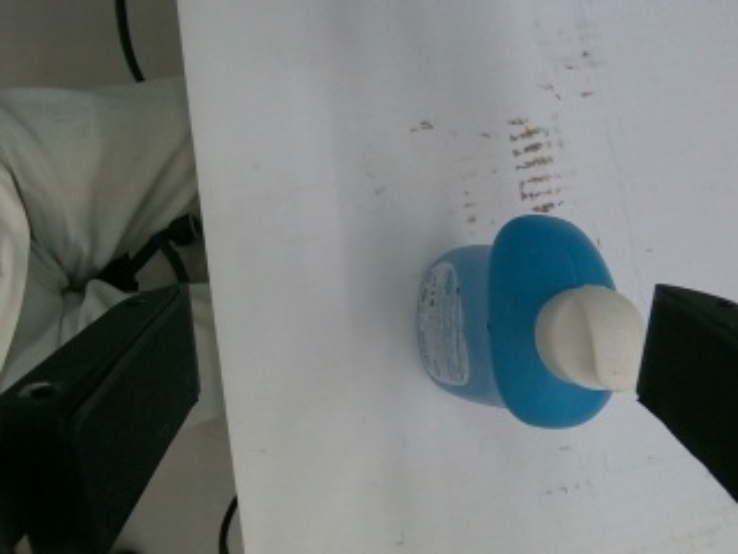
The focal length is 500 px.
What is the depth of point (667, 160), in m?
0.372
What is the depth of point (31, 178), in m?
0.437
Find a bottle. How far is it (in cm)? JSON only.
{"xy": [529, 326], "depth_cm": 17.3}
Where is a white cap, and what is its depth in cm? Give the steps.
Location: (589, 328)
Edges: (590, 287), (590, 386)
Apparent size = 386 - 287 = 99 px
Real size ~ 3.1 cm
Distance from the camera = focal length * real size / apparent size = 500 * 3.1 / 99 = 15.7 cm
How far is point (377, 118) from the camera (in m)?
0.354
